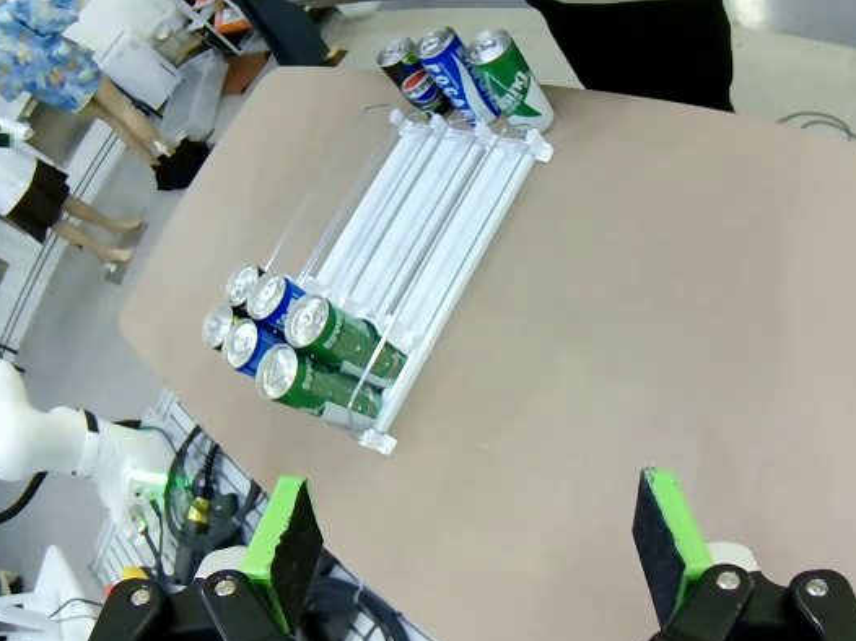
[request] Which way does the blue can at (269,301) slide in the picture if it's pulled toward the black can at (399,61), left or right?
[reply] Right.
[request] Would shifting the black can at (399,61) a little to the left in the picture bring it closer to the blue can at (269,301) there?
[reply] Yes.
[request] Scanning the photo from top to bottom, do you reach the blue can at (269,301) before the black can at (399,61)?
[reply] No.
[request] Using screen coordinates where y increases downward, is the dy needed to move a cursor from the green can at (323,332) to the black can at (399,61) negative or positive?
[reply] Negative.
